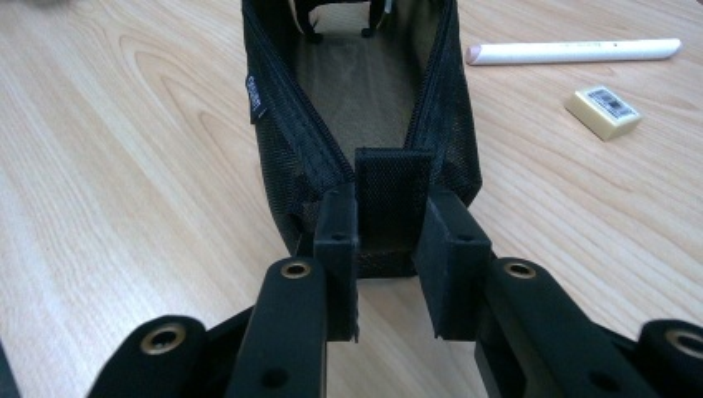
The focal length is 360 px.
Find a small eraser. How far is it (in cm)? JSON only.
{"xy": [599, 108], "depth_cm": 20.3}
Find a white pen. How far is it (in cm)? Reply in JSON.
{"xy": [629, 50], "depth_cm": 24.3}
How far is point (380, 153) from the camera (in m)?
0.086
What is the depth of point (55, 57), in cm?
25.3
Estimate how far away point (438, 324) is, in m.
0.081
